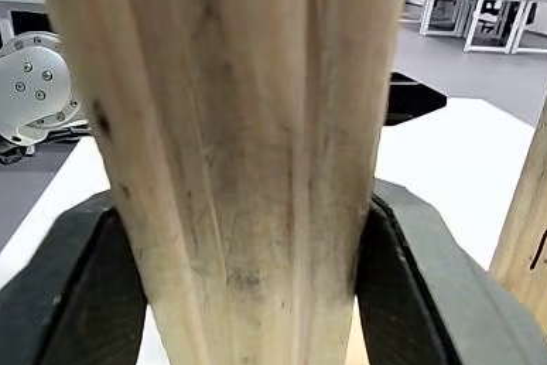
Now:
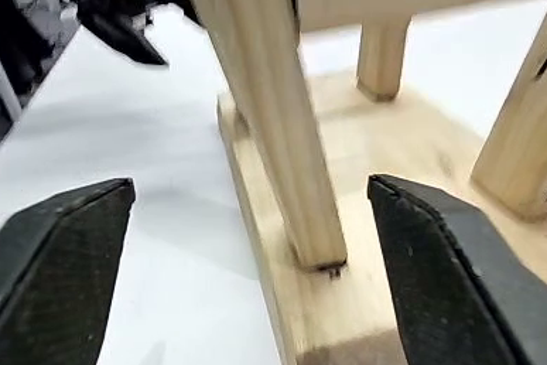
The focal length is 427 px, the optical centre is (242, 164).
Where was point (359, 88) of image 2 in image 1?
hidden
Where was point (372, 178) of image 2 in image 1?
on the gripper
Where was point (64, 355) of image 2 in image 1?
on the gripper
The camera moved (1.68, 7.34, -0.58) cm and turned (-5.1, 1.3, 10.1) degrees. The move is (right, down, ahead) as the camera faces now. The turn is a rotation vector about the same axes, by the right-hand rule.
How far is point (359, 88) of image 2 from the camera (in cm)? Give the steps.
Same point in image 1: hidden, so can't triangulate
Depth ≈ 32.4 cm
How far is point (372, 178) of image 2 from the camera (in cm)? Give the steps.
Same point in image 1: it moves with the camera, so can't triangulate
Depth ≈ 10.1 cm
